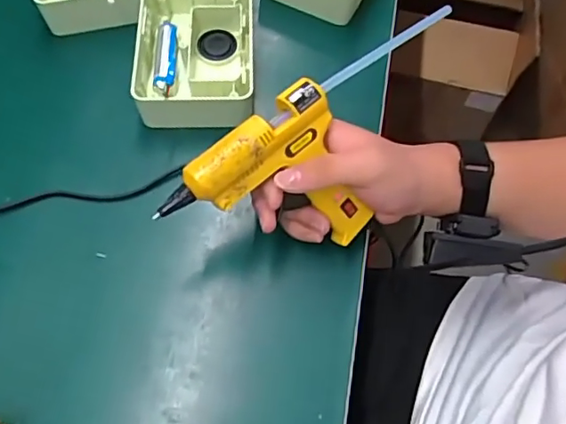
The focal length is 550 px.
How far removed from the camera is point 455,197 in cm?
43.7

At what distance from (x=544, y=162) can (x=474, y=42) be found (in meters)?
0.730

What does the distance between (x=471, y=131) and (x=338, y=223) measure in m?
0.829

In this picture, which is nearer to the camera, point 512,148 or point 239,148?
point 239,148

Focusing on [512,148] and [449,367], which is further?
[449,367]

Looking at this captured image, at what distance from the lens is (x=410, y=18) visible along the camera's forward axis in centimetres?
112.9

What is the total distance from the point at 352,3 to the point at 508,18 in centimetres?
74.3

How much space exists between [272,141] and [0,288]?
9.91 inches

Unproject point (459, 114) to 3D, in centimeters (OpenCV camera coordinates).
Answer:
(36.6, -20.4, 114.5)

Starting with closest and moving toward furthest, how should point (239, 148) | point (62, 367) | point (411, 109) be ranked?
point (239, 148), point (62, 367), point (411, 109)

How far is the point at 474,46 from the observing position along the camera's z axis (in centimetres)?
107.8

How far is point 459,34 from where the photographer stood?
1.075 m

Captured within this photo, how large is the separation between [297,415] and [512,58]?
0.911 metres

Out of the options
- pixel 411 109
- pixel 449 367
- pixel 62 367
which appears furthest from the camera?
pixel 411 109

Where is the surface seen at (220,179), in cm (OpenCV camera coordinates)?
(-4.2, -2.3, 36.8)

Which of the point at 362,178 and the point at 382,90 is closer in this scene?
the point at 362,178

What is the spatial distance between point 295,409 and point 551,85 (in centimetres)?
91.4

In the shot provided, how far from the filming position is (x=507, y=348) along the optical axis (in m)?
0.473

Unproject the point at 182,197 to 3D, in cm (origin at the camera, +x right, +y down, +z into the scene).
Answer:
(-6.7, -1.0, 36.8)

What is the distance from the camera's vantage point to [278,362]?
0.435 meters

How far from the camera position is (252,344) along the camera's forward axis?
1.442 ft

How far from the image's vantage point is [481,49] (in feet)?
3.534

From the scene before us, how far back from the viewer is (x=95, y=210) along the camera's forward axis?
1.552 feet
